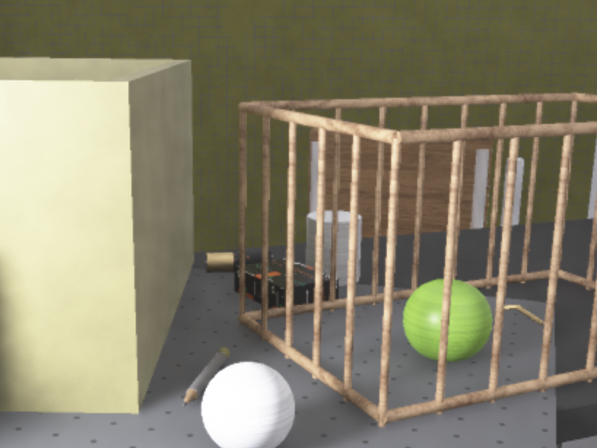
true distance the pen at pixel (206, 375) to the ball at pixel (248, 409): 134 millimetres.
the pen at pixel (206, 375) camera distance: 625 millimetres.
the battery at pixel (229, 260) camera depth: 919 millimetres.
